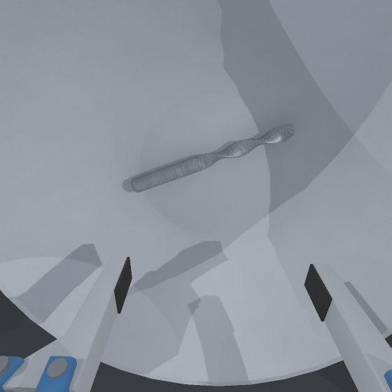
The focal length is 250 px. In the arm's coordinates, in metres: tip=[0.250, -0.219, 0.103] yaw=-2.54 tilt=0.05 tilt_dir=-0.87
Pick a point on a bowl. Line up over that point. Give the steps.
Bowl: pixel (221, 221)
Going straight down, the gripper lands at: (214, 224)
Error right in the picture ≈ 0.004 m
Error up in the picture ≈ 0.002 m
Picture right, in the arm's axes = (cos(yaw), sin(yaw)) = (cos(-2.54), sin(-2.54)) = (-0.824, -0.566)
Picture up, in the arm's axes = (-sin(yaw), cos(yaw)) = (0.566, -0.824)
Move = error right × picture right + error up × picture up = 0.004 × (-0.824, -0.566) + 0.002 × (0.566, -0.824) = (-0.002, -0.004) m
New position = tip + move = (0.250, -0.219) + (-0.002, -0.004) = (0.248, -0.223) m
Distance to move = √((-0.002)² + (-0.004)²) = 0.004 m
Lined up before moving (within 0.02 m)? 0.004 < 0.02, so yes
